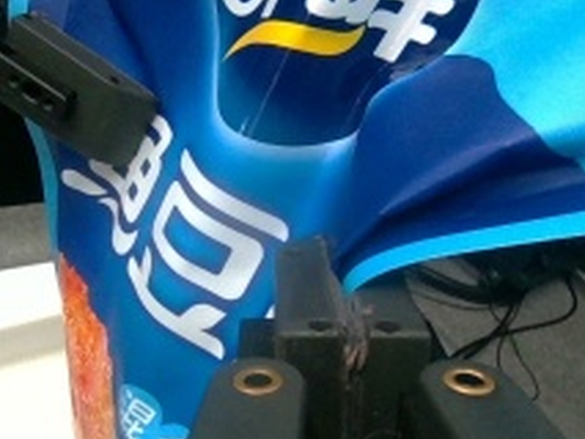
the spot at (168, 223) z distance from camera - 14 centimetres.
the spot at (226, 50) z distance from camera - 14 centimetres.
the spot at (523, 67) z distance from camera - 10 centimetres.
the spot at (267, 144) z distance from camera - 13 centimetres.
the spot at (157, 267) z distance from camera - 15 centimetres.
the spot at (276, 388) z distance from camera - 7 centimetres.
